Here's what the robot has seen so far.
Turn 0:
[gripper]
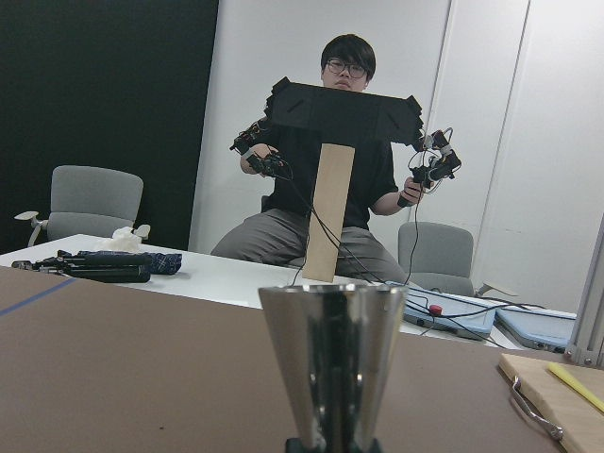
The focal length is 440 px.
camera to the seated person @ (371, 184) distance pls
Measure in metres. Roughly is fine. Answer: 1.7
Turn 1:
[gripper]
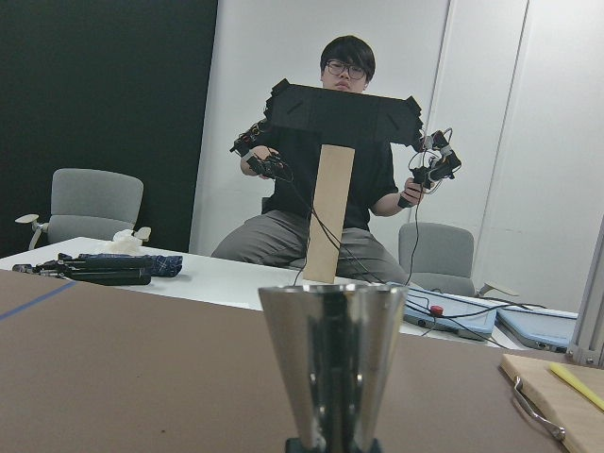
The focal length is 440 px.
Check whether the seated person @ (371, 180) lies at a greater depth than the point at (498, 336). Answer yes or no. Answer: yes
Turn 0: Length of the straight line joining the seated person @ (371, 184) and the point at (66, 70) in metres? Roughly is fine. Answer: 1.7
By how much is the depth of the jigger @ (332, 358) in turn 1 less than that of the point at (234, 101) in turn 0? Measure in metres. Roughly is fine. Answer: 2.3
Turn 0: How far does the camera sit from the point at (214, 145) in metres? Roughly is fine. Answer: 2.5
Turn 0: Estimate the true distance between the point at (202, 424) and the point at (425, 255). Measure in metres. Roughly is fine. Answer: 1.9
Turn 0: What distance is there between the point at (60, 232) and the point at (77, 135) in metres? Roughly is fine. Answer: 0.5
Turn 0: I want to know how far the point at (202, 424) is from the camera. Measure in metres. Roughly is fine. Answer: 0.4
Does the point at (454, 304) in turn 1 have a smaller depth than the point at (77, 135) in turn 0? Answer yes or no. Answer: yes
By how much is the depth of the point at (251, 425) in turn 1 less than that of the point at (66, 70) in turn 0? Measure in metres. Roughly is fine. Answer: 1.9
